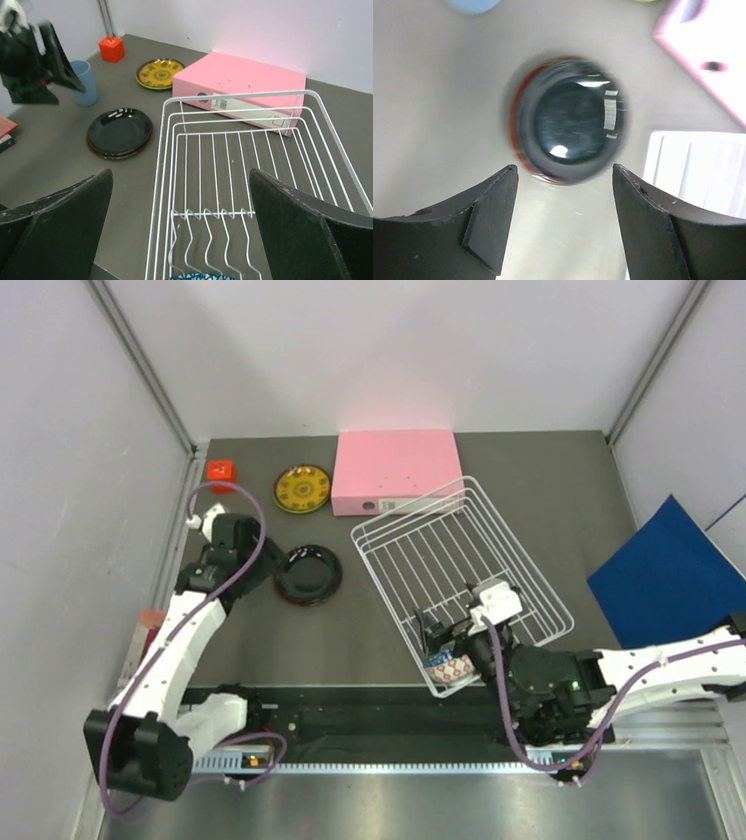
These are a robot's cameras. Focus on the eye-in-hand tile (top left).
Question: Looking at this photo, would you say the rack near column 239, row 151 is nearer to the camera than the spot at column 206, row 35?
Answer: Yes

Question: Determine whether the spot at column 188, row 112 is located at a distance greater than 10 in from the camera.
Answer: Yes

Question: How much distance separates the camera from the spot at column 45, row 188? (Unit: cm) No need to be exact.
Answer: I'd say 47 cm.

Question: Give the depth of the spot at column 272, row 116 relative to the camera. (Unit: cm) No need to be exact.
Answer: Maybe 53 cm.

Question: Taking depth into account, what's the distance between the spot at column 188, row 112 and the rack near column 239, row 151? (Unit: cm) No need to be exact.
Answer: Around 15 cm.

